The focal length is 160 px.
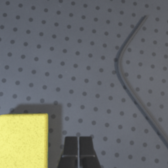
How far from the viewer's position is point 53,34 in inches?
10.49

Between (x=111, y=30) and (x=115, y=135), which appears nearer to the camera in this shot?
(x=115, y=135)

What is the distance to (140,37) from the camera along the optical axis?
284 mm

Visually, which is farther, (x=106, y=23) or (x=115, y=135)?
(x=106, y=23)

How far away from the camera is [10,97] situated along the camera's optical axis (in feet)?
0.81

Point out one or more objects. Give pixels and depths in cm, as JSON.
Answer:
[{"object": "sponge", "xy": [22, 141], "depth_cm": 21.0}]

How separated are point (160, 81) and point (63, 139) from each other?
0.19 meters

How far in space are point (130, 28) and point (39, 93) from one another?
19.6 cm

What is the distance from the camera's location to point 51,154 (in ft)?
0.80

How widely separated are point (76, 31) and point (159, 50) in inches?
5.91

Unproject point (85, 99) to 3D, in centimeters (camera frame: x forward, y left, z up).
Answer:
(25.9, -0.2, -2.6)

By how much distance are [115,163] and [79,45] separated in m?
0.20

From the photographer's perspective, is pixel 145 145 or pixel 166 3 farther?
pixel 166 3

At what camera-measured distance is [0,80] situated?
0.25 metres

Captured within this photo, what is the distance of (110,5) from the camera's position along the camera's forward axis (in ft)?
0.93

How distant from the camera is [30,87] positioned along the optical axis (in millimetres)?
251

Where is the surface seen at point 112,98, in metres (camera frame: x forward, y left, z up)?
(0.265, -0.048, -0.025)

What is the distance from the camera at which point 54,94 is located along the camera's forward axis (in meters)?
0.26
